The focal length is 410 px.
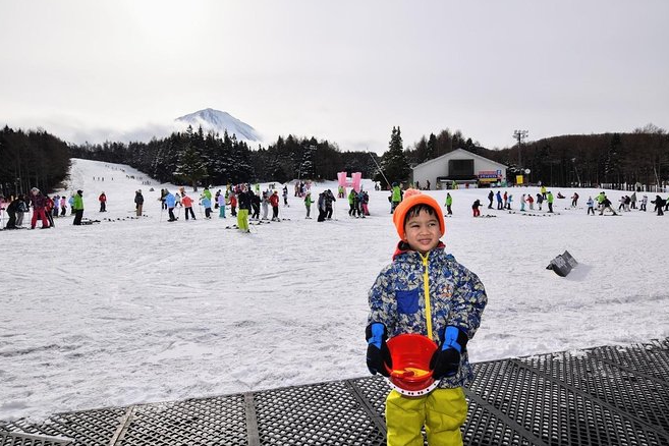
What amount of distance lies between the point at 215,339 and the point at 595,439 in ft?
12.5

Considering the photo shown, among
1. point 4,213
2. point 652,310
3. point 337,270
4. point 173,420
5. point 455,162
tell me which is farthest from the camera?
point 455,162

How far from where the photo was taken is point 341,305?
6.39 metres

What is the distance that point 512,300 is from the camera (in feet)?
21.7

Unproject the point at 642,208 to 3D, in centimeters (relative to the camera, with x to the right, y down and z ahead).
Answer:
(2473, -119, 3293)

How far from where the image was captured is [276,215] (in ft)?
70.8

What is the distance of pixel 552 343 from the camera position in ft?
15.1

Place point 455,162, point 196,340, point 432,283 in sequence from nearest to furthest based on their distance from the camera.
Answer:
point 432,283
point 196,340
point 455,162

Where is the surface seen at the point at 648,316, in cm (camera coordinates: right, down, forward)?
(433, 129, 566)

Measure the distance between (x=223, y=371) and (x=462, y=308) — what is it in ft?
8.73

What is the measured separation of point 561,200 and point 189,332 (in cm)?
4322

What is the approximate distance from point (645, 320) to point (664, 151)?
258ft

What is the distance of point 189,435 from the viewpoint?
2858 mm

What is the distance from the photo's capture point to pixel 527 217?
2587 cm

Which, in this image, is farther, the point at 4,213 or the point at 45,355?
the point at 4,213

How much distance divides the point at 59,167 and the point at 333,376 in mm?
80557

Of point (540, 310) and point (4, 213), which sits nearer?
point (540, 310)

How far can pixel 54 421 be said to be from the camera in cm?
301

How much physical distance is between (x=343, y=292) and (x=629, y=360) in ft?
14.0

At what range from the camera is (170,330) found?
17.0 ft

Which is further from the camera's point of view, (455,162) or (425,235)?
(455,162)

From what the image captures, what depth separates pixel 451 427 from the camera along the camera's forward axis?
83.8 inches

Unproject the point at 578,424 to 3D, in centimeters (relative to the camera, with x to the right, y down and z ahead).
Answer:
(173, 142, 291)
